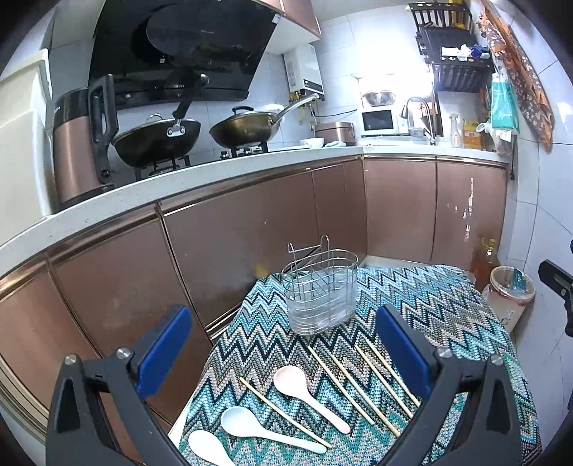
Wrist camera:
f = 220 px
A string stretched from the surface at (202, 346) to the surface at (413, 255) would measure 1.26 metres.
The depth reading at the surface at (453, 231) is 0.99 metres.
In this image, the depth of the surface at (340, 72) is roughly 1.45 metres.
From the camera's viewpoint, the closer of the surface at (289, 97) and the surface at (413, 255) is the surface at (413, 255).
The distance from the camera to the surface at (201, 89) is 0.42 metres.
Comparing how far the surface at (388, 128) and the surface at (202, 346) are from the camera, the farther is the surface at (388, 128).
